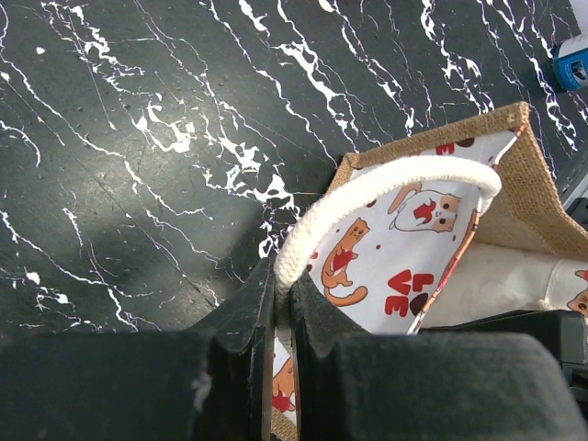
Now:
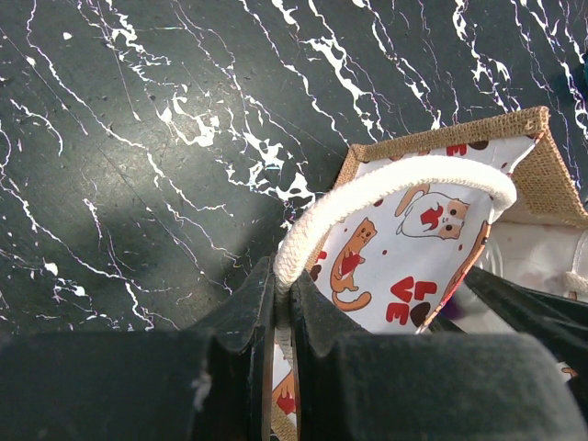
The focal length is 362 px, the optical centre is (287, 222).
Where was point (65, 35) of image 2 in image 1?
[38, 50]
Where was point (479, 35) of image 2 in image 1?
[447, 34]
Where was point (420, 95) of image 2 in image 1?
[392, 94]
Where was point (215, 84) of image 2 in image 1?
[189, 91]
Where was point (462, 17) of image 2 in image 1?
[430, 18]
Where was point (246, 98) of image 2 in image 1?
[220, 104]
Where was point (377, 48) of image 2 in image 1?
[347, 50]
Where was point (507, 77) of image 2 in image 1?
[478, 74]
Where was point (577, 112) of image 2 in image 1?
[548, 105]
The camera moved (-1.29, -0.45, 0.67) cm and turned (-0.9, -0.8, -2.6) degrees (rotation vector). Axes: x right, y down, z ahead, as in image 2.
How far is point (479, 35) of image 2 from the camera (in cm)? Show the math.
In image 1: (447, 34)
Lens distortion: small
With the camera's turn undone = (447, 34) rotated by (0.9, 0.8, 2.6) degrees = (463, 33)
Disparity in x = 463 - 479 = -16 px
Pixels from centre = 463 - 287 = 176 px
Depth = (focal length * move right - pixels from centre * move ahead) / disparity = (362 * (-1.29) - 176 * 0.67) / (-16) = (-466.98 - 117.92) / (-16) = -584.9 / (-16) = 36.6 cm
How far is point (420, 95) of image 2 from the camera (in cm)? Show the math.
In image 1: (392, 94)
Lens distortion: small
With the camera's turn undone = (392, 94) rotated by (0.9, 0.8, 2.6) degrees = (404, 92)
Disparity in x = 404 - 420 = -16 px
Pixels from centre = 404 - 287 = 117 px
Depth = (focal length * move right - pixels from centre * move ahead) / disparity = (362 * (-1.29) - 117 * 0.67) / (-16) = (-466.98 - 78.39) / (-16) = -545.37 / (-16) = 34.1 cm
